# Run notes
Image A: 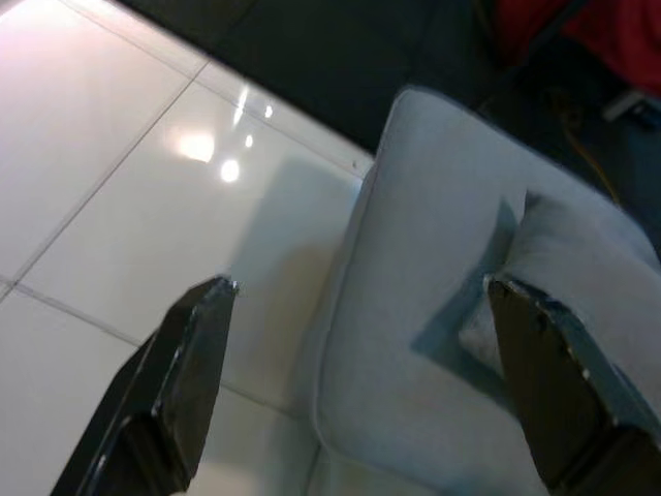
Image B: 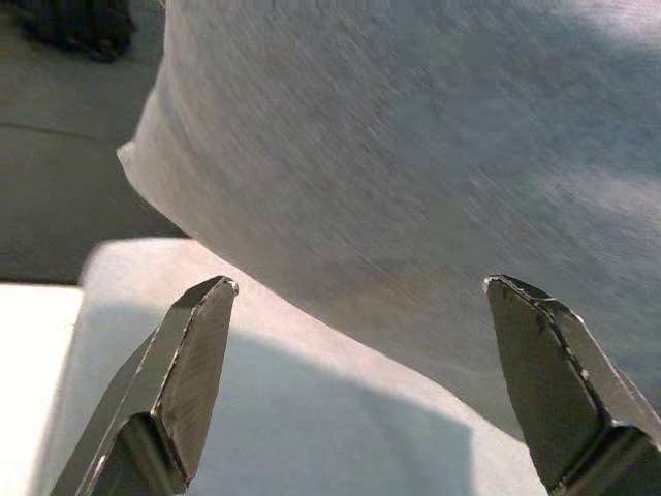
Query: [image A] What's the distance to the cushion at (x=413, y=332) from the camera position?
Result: About 48.1 cm
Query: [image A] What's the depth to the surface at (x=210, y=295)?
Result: About 9.3 cm
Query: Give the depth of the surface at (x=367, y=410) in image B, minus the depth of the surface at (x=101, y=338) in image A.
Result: -27.1 cm
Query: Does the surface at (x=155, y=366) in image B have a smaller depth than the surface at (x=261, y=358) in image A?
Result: Yes
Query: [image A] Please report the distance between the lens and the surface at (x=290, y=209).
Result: About 92.8 cm
